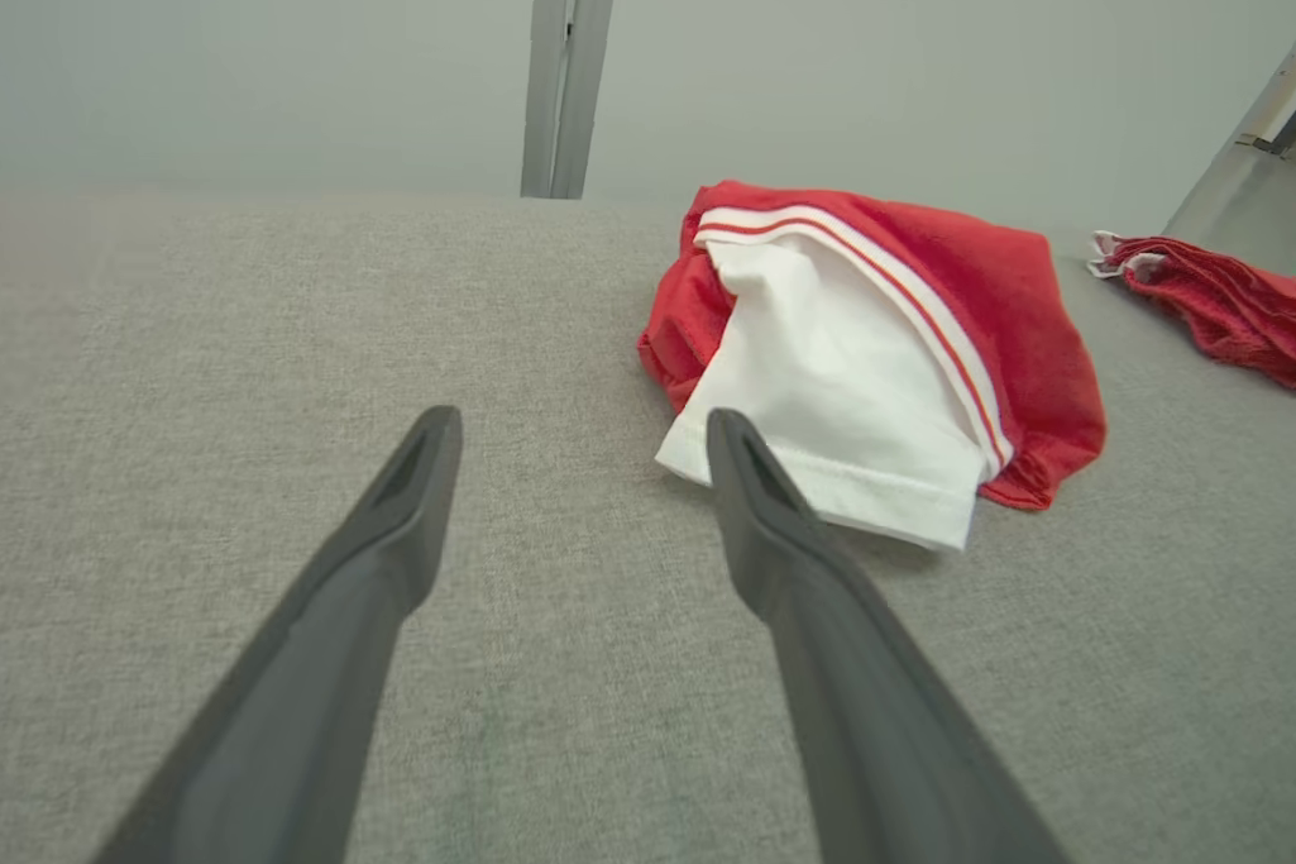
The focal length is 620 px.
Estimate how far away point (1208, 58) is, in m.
0.762
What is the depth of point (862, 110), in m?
0.731
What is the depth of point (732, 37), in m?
0.650
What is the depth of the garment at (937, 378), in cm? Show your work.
Real size ≈ 17.3 cm
Edges: (654, 305), (1103, 421)
Apparent size = sqrt((1103 - 654)^2 + (421 - 305)^2) = 464 px
Depth = focal length * real size / apparent size = 620 * 17.3 / 464 = 23.1 cm
